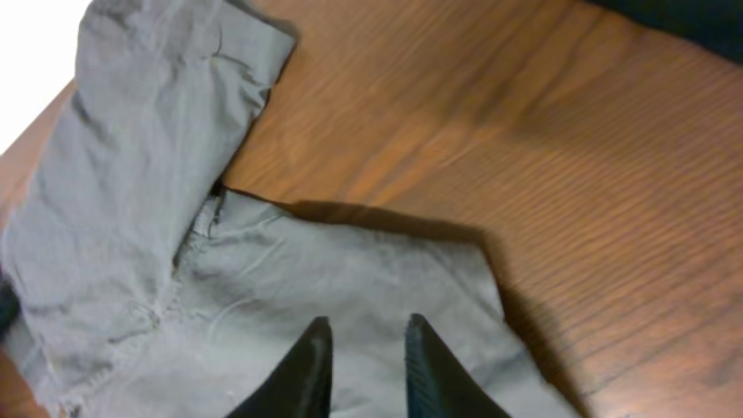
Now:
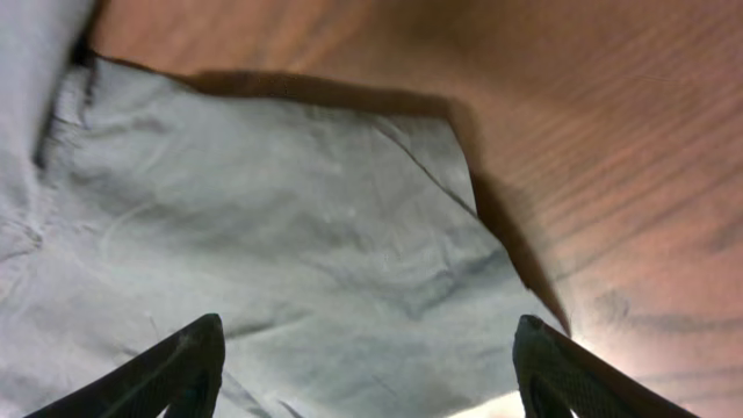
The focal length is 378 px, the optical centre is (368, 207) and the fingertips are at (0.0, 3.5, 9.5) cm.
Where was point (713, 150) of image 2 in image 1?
[695, 296]
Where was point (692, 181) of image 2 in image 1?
[682, 321]
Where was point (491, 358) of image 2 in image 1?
out of view
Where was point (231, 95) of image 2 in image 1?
[320, 221]
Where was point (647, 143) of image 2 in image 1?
[638, 286]
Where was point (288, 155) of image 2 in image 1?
[359, 267]
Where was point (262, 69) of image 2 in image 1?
[347, 203]
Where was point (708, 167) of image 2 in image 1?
[694, 310]
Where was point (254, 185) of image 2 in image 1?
[332, 289]
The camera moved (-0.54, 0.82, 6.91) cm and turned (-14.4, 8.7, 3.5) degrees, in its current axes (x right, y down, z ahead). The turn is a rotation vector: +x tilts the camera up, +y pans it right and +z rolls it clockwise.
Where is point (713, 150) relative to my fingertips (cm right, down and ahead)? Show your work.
Match in image 1: (695, 296)
Lens distortion: small
Without the rotation = (695, 296) rotated by (14.4, -8.7, -3.5) degrees = (602, 179)
Shift in x = 602 - 713 = -111 px
Pixels from centre = 602 - 368 = 234 px
Depth = (focal length · move right - pixels from centre · move ahead) / shift = (378 · (-0.54) - 234 · 6.91) / (-111) = (-204.12 - 1616.94) / (-111) = -1821.06 / (-111) = 16.4 cm
Right of the camera ≈ 15.2 cm
Down from the camera ≈ -2.5 cm
From the fingertips = (right, down, depth) - fingertips = (15.2, -2.5, 16.4) - (0.0, 3.5, 9.5) = (15.2, -6.0, 6.9) cm
Between the fingers? no
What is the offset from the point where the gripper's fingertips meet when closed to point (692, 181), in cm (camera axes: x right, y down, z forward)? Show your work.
Match in image 1: (682, 321)
Lens distortion: small
Without the rotation = (682, 321) rotated by (14.4, -8.7, -3.5) degrees = (590, 201)
Shift in x = 590 - 692 = -102 px
Pixels from centre = 590 - 368 = 222 px
Depth = (focal length · move right - pixels from centre · move ahead) / shift = (378 · (-0.54) - 222 · 6.91) / (-102) = (-204.12 - 1534.02) / (-102) = -1738.14 / (-102) = 17.0 cm
Right of the camera ≈ 14.8 cm
Down from the camera ≈ -1.2 cm
From the fingertips = (right, down, depth) - fingertips = (14.8, -1.2, 17.0) - (0.0, 3.5, 9.5) = (14.8, -4.7, 7.5) cm
Between the fingers? no
